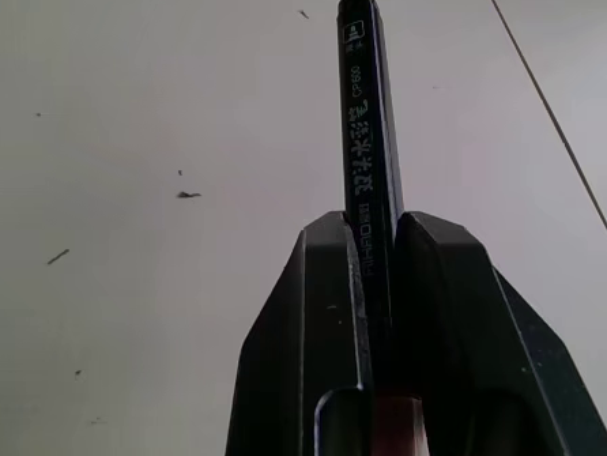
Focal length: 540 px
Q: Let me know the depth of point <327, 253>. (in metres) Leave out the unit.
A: 0.07
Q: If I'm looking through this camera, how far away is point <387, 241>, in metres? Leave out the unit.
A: 0.09
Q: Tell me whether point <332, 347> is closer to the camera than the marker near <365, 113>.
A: Yes.
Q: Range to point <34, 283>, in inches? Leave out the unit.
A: 5
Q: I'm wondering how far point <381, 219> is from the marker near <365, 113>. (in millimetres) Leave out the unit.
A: 20
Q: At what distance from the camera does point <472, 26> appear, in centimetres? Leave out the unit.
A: 25
